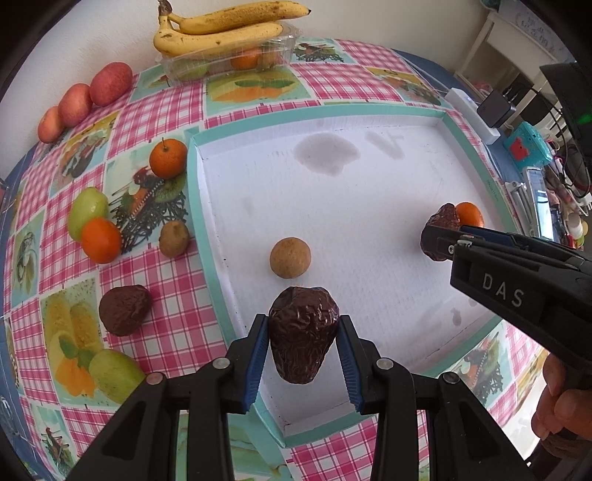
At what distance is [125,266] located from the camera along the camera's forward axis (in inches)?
5.85

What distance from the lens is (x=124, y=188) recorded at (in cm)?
16.5

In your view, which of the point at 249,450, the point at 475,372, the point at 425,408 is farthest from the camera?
the point at 475,372

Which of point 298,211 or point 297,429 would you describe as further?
point 298,211

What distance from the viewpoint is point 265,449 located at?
12.3cm

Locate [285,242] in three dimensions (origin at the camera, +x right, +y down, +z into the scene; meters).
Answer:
(-0.009, -0.011, 0.142)

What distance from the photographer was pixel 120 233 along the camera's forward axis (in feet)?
0.46

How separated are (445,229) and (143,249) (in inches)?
8.86

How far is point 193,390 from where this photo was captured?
0.06 meters

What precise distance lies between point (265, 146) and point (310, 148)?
40 millimetres

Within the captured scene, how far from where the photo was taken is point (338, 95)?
21.2cm

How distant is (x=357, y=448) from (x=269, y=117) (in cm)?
27.8

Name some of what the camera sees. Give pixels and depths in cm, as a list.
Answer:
- dark wrinkled avocado (303,344): 10.7 cm
- kiwi (173,238): 13.9 cm
- round tan fruit (291,258): 13.8 cm

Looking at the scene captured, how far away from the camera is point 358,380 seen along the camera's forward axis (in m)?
0.07

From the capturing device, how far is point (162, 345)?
13.7 centimetres

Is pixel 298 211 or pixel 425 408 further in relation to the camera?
pixel 298 211

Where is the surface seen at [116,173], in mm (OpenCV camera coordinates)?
(-191, -91, 166)

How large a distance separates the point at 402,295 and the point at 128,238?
23.1cm
